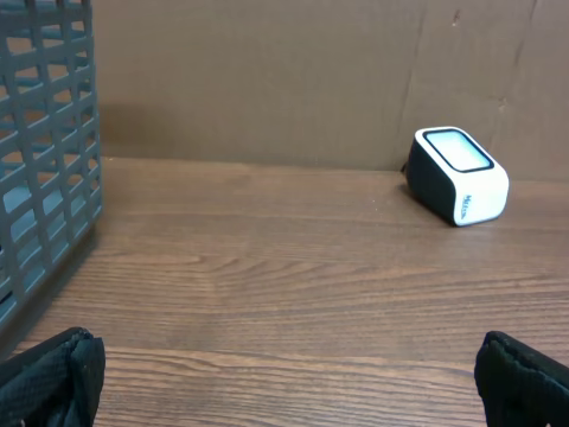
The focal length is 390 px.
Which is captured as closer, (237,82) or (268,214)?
(268,214)

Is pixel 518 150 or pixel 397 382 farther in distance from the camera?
pixel 518 150

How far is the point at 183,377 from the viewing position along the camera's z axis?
10.84 inches

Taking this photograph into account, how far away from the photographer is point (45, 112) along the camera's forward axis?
0.897 ft

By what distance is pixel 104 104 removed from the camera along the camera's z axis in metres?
0.60

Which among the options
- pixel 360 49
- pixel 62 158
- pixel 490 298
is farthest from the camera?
pixel 360 49

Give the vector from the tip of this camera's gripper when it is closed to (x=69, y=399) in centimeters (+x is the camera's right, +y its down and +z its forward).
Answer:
(-4.8, 0.9, -0.8)

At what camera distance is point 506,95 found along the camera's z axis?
56.8cm

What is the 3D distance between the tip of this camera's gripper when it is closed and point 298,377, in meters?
0.21

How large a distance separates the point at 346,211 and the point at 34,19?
0.37 metres

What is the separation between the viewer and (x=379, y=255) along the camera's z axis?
0.42 m

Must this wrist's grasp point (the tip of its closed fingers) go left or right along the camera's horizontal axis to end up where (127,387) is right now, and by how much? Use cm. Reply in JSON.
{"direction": "left", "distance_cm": 10.8}

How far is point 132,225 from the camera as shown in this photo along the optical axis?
0.45m

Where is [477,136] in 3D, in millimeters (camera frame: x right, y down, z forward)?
(301, -119, 601)

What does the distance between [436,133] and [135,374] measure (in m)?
0.45

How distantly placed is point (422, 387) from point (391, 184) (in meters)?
0.35

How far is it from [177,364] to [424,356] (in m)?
0.19

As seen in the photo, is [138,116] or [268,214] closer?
[268,214]

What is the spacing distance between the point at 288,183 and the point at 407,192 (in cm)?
17.1

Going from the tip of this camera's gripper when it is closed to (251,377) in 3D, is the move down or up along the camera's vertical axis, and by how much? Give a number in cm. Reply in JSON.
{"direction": "down", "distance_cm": 8.6}

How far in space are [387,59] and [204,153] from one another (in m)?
0.31

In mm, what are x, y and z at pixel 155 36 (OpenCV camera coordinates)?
(-184, -253, 546)

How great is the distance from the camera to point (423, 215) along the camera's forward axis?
50.1 cm

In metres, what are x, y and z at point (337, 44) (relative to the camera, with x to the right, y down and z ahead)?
(0.074, -0.237, 0.541)

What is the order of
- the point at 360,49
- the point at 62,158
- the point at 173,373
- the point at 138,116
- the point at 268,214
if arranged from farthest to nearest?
the point at 138,116
the point at 360,49
the point at 268,214
the point at 62,158
the point at 173,373

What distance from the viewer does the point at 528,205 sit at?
53.8cm

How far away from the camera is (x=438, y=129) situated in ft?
1.70
